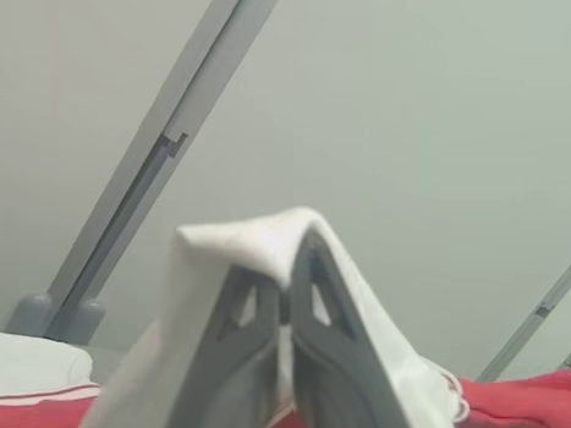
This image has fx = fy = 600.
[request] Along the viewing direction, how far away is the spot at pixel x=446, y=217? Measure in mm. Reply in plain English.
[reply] The z-distance from the camera to the spot at pixel x=446, y=217 is 1005 millimetres.
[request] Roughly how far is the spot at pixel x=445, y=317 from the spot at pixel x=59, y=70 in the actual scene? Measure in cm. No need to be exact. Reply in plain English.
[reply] From the spot at pixel x=445, y=317 to the spot at pixel x=59, y=70 it is 84 centimetres.
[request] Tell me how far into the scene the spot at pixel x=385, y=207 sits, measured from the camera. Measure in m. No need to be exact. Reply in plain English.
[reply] The depth of the spot at pixel x=385, y=207 is 0.93 metres.
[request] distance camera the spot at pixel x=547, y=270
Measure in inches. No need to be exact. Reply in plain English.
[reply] From where the picture was taken, the spot at pixel x=547, y=270 is about 48 inches away.
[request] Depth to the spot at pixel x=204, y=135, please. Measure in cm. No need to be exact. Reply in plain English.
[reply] The spot at pixel x=204, y=135 lies at roughly 73 centimetres from the camera.
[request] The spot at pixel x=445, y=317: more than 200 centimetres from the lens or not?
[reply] No
